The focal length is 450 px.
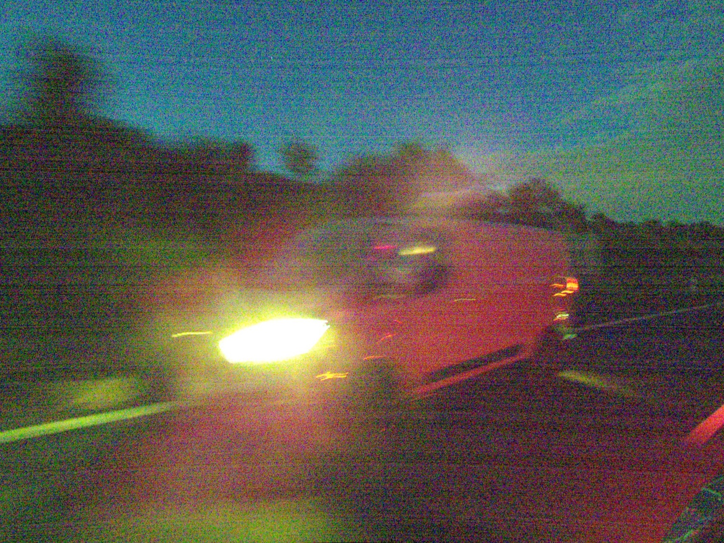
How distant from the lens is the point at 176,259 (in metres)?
14.4

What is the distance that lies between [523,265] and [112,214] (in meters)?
14.5

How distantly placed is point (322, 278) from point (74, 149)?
510 inches

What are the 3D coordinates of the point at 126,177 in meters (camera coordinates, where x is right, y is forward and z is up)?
(-8.28, 15.60, 3.19)

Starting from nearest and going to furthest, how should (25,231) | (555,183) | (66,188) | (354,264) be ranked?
(354,264) → (25,231) → (66,188) → (555,183)

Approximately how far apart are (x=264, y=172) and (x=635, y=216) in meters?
44.3

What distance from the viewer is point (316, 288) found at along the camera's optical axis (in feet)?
14.0

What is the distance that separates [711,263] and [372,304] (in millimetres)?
66765

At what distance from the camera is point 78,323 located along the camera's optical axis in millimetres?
8700

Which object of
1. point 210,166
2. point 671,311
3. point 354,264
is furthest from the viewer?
point 210,166

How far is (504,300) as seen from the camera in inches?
184

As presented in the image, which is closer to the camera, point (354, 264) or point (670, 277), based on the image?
point (354, 264)

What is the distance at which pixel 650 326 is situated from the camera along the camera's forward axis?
1171 cm

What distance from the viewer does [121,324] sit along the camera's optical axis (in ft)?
30.6

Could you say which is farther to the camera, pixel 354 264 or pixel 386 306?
pixel 354 264

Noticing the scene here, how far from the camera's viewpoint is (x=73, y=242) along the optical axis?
12865mm

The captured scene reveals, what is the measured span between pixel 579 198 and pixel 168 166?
187ft

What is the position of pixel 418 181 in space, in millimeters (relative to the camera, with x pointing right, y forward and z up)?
(3937, 31227, 6019)

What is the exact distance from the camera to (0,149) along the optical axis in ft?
44.5

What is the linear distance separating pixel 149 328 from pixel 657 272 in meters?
43.1

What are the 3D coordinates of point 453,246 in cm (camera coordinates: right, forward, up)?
(97, 479, 25)

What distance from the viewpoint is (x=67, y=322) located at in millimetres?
9602
